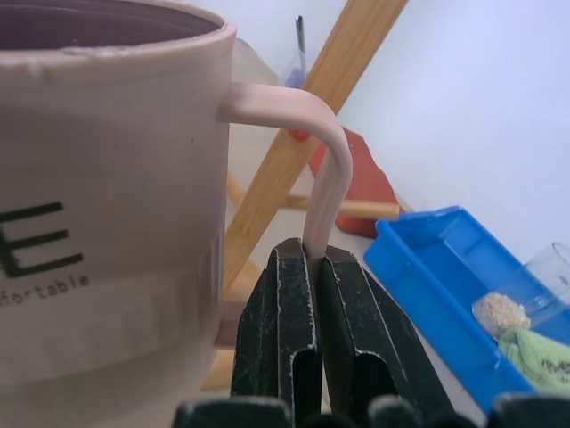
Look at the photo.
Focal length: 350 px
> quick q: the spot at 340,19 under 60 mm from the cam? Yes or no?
No.
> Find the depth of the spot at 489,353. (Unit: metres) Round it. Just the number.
0.31
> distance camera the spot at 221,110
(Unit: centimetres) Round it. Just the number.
7
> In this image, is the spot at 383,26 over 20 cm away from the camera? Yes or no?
No.
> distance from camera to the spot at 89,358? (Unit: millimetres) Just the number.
76
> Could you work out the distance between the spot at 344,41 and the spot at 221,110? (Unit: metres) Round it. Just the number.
0.10
